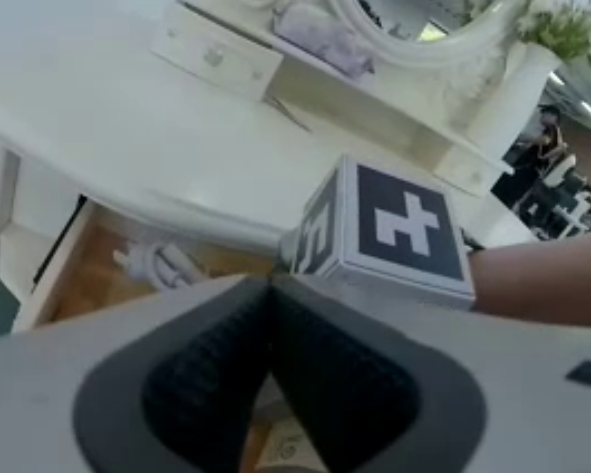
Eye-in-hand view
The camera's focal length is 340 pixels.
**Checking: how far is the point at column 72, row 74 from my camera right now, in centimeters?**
24.3 centimeters

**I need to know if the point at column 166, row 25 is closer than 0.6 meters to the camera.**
yes

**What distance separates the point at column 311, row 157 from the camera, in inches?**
15.6 inches

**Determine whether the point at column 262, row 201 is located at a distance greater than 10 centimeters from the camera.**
yes

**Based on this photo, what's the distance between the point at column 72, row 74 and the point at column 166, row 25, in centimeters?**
16.5 centimeters

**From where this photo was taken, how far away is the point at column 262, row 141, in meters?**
0.358 meters

